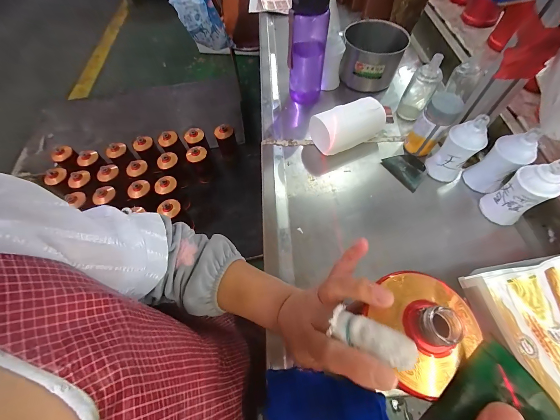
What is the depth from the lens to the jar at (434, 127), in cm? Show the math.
Opposite edges: (454, 93), (412, 154)
Physical span parallel to the image plane ~ 13.3 cm
Apparent span = sqrt((454 - 412)**2 + (154 - 93)**2) = 74 px
Focal length ~ 250 px
Distance from the camera = focal length * physical span / apparent span = 250 * 13.3 / 74 = 44.9 cm
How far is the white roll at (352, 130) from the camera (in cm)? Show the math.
Opposite edges: (311, 139), (385, 110)
Physical span parallel to the image plane ~ 15.6 cm
Apparent span = sqrt((385 - 311)**2 + (139 - 110)**2) = 79 px
Distance from the camera = focal length * physical span / apparent span = 250 * 15.6 / 79 = 49.4 cm
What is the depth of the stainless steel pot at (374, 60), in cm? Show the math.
Opposite edges: (374, 19), (374, 92)
Physical span parallel to the image plane ~ 16.8 cm
Apparent span = 92 - 19 = 73 px
Distance from the camera = focal length * physical span / apparent span = 250 * 16.8 / 73 = 57.5 cm
